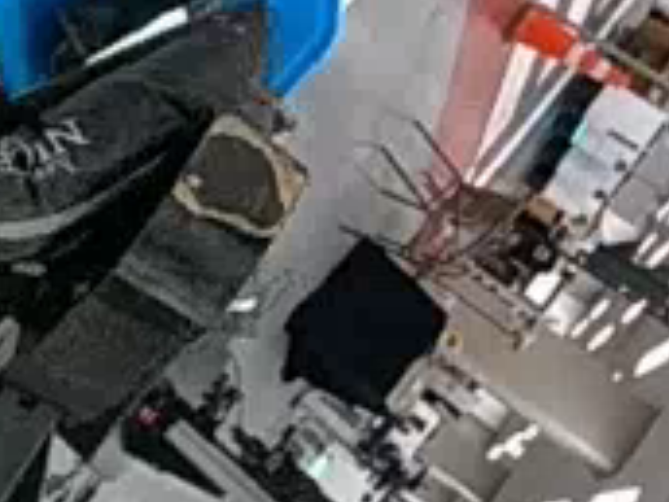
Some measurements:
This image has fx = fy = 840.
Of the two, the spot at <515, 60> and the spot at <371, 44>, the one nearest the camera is the spot at <371, 44>.
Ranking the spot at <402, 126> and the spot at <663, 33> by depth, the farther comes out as the spot at <663, 33>.
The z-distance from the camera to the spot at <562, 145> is 8.77 m.
